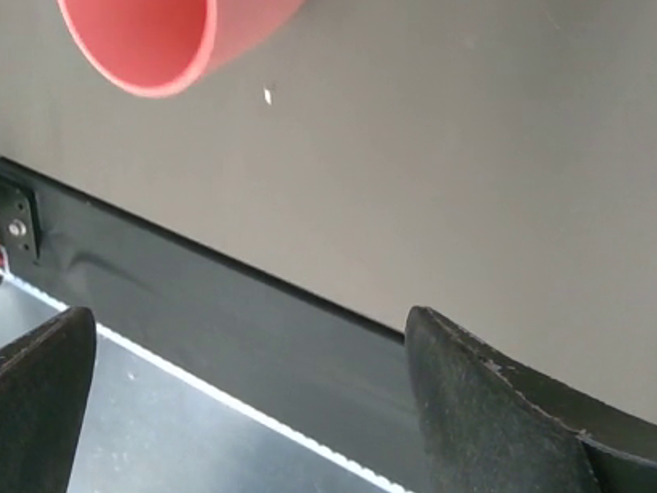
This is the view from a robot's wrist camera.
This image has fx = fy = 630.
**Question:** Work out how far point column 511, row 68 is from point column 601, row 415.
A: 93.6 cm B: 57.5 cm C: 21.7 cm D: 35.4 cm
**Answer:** C

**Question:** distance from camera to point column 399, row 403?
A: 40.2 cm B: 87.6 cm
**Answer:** A

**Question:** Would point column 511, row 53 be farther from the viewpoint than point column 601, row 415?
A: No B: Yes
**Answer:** B

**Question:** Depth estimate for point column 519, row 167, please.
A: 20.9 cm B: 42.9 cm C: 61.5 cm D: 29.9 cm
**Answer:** D

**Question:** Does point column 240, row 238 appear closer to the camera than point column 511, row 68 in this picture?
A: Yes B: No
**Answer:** B

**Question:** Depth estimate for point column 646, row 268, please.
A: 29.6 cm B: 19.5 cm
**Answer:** A

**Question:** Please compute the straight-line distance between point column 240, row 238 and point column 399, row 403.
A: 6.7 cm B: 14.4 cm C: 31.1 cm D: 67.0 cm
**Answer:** B

